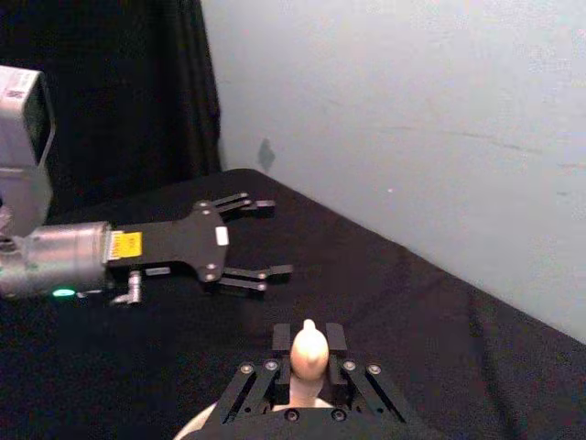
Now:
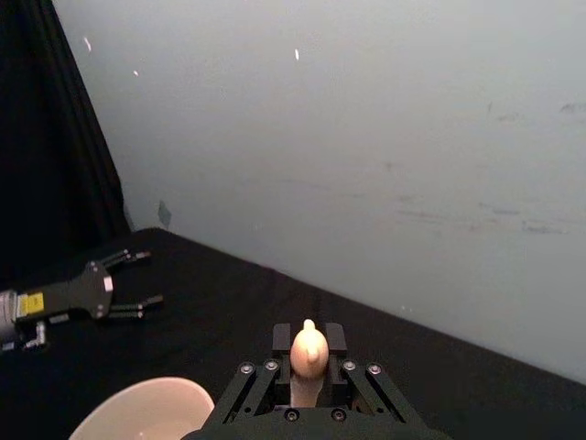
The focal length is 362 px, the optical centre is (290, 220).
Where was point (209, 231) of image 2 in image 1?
[320, 184]
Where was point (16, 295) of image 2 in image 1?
[109, 230]
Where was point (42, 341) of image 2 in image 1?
[135, 299]
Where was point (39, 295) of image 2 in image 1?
[137, 236]
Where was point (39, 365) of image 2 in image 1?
[124, 310]
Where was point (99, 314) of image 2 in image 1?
[209, 277]
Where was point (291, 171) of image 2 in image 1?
[477, 120]
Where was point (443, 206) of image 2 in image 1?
out of view
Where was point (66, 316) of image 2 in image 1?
[166, 270]
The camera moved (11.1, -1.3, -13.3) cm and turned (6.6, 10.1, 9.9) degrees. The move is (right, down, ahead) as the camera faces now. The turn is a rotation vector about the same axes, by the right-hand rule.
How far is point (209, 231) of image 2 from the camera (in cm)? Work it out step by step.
In image 1: (320, 184)
Lens distortion: small
With the camera's turn undone = (320, 184) rotated by (-6.6, -10.1, -9.9) degrees = (253, 227)
Parallax in x = 253 − 209 = 44 px
Pixels from centre = 253 − 290 = -37 px
Depth = (focal length × move right − pixels from centre × move ahead) / parallax = (362 × 11.1 − (-37) × (-13.3)) / 44 = (4018.2 − 492.1) / 44 = 3526.1 / 44 = 80.1 cm
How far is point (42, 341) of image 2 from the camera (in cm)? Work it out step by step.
In image 1: (135, 299)
Lens distortion: small
With the camera's turn undone = (135, 299) rotated by (-6.6, -10.1, -9.9) degrees = (67, 390)
Parallax in y = 390 − 341 = 49 px
Pixels from centre = 390 − 220 = 170 px
Depth = (focal length × move down − pixels from centre × move ahead) / parallax = (362 × (-1.3) − 170 × (-13.3)) / 49 = (-470.6 − (-2261)) / 49 = 1790.4 / 49 = 36.5 cm
